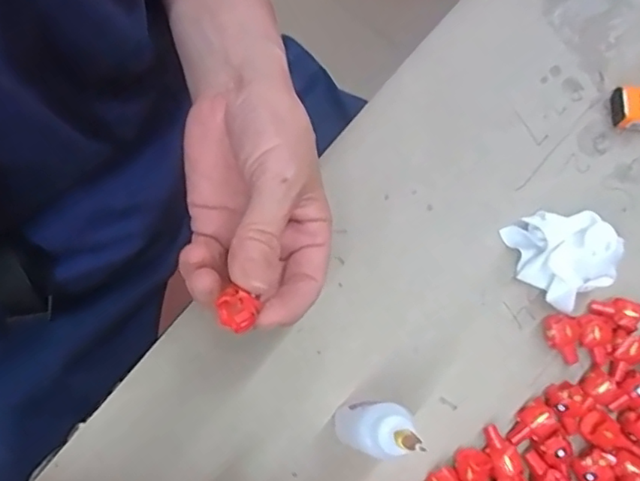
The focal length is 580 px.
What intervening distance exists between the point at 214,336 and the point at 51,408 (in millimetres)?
213

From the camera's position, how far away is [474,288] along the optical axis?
31.3 centimetres

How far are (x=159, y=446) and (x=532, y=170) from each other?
0.25 metres

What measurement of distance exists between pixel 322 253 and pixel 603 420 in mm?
165

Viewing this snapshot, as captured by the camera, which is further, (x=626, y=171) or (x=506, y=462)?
(x=626, y=171)

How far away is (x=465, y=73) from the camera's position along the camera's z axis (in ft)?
1.11

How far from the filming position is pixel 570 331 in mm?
297

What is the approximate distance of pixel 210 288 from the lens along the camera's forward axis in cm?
24.2

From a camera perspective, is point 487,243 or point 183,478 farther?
point 487,243

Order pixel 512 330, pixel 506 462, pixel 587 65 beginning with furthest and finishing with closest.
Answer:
pixel 587 65 → pixel 512 330 → pixel 506 462

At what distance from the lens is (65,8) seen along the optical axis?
9.19 inches

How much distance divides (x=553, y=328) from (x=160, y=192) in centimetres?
26.3

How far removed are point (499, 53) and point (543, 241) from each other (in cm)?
11.7

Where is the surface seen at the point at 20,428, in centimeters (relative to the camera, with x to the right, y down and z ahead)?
(-22.0, 13.7, 42.3)

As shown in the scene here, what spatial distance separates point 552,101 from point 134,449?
0.30 meters

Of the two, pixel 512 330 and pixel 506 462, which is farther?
pixel 512 330

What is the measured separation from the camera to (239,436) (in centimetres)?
29.2

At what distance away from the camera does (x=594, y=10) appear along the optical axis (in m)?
0.35

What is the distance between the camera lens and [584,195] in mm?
324

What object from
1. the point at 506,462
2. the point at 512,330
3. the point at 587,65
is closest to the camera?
the point at 506,462

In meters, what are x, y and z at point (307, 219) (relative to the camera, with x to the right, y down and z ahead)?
(-0.006, -0.010, 0.275)

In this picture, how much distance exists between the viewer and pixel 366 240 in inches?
12.33

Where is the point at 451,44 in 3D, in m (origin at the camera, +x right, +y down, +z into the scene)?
(0.078, -0.117, 0.343)
